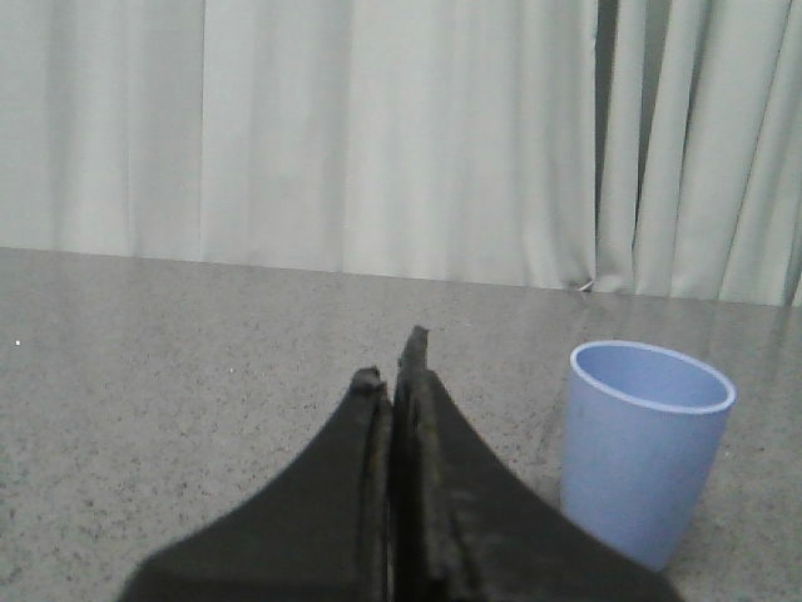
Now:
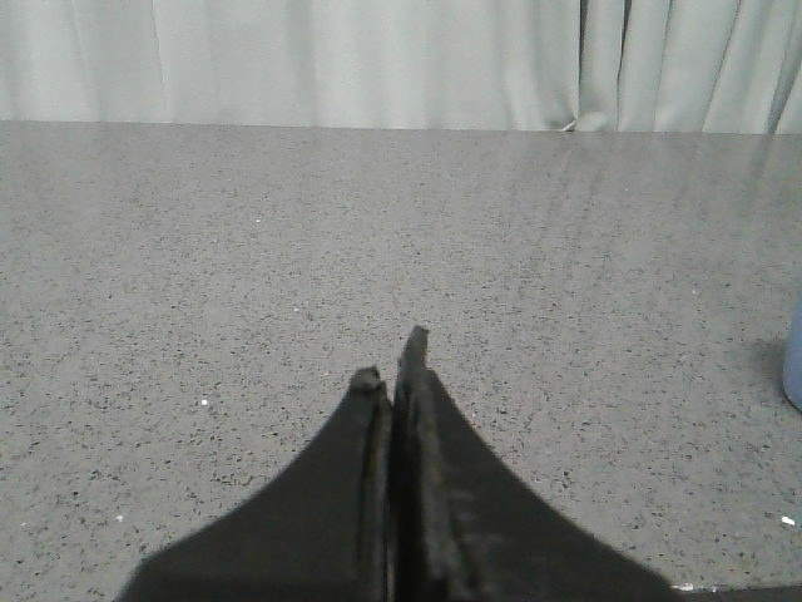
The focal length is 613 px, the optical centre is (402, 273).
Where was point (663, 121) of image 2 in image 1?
[679, 287]
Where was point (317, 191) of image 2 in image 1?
[337, 329]
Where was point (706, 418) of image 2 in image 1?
[753, 591]
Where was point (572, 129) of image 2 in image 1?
[589, 289]
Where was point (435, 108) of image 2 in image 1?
[456, 261]
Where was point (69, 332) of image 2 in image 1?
[71, 452]
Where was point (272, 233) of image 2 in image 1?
[290, 367]
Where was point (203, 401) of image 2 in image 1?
hidden
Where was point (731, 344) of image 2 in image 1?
[772, 510]
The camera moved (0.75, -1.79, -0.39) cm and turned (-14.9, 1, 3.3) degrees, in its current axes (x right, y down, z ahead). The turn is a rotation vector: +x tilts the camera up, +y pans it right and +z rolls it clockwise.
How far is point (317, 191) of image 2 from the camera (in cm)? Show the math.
Match in image 1: (337, 329)
Lens distortion: small
With the camera's turn undone = (337, 329) rotated by (14.9, -1, -3.3) degrees = (324, 173)
Parallax in y = 173 - 191 = -18 px
Pixels from centre = 173 - 273 = -100 px
Depth = (focal length * move down - pixels from centre * move ahead) / parallax = (613 * (-1.79) - (-100) * (-0.39)) / (-18) = (-1097.27 - 39) / (-18) = -1136.27 / (-18) = 63.1 cm
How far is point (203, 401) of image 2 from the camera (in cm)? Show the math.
Match in image 1: hidden, so can't triangulate
Estimated depth: about 35.5 cm
